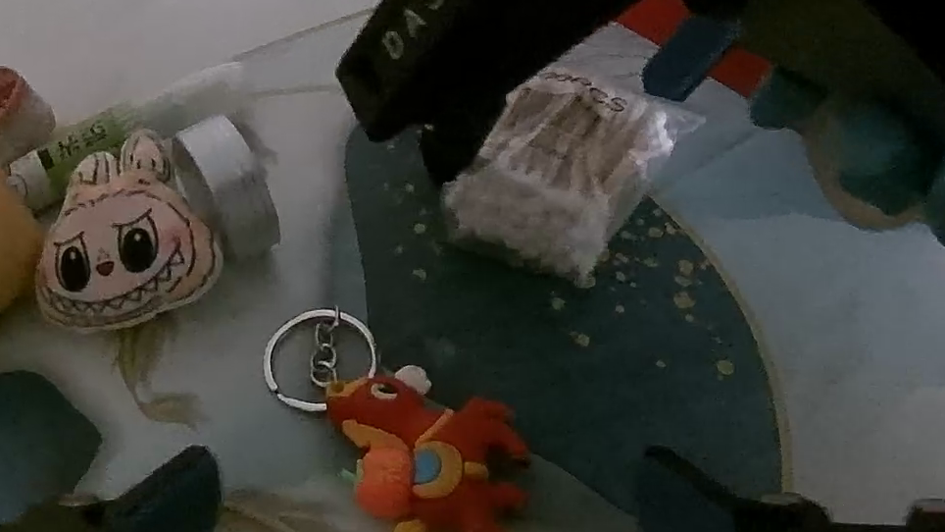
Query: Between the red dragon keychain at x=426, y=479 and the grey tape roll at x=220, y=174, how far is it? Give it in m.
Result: 0.091
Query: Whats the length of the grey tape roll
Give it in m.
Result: 0.039
